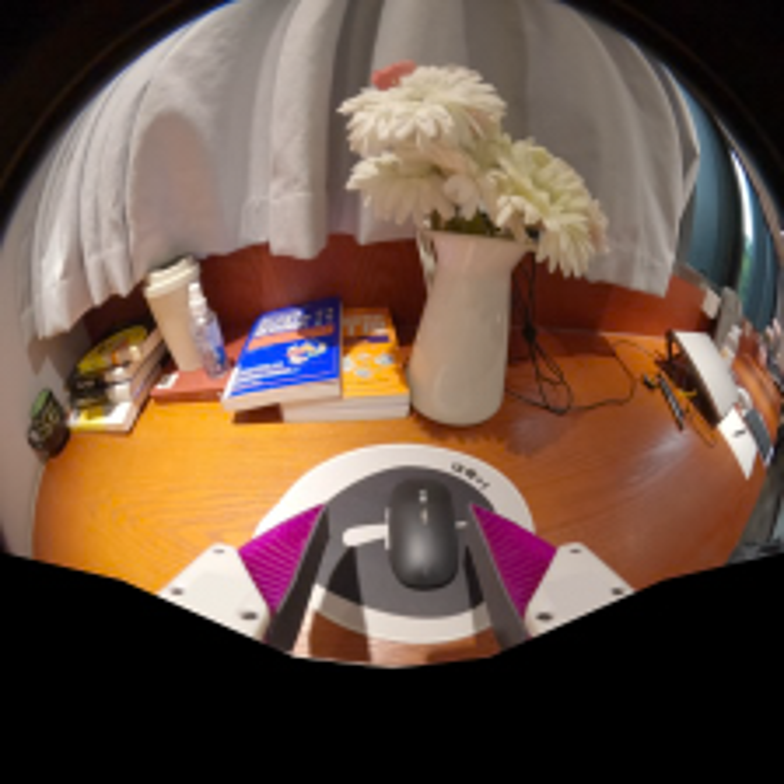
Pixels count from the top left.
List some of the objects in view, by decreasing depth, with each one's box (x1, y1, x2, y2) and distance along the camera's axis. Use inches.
1. black cable: [508, 259, 637, 416]; 17.5 in
2. blue book: [220, 298, 343, 410]; 14.6 in
3. red book: [150, 336, 245, 402]; 14.4 in
4. orange book: [280, 308, 410, 420]; 14.0 in
5. clear plastic bottle: [189, 284, 228, 378]; 13.3 in
6. white vase: [406, 231, 528, 427]; 12.6 in
7. white paper cup: [144, 256, 203, 371]; 11.6 in
8. black computer mouse: [388, 480, 458, 588]; 9.4 in
9. round gray mouse pad: [318, 466, 494, 620]; 8.8 in
10. white flower: [346, 154, 455, 224]; 7.8 in
11. white flower: [494, 140, 606, 276]; 6.6 in
12. white flower: [444, 175, 483, 217]; 6.5 in

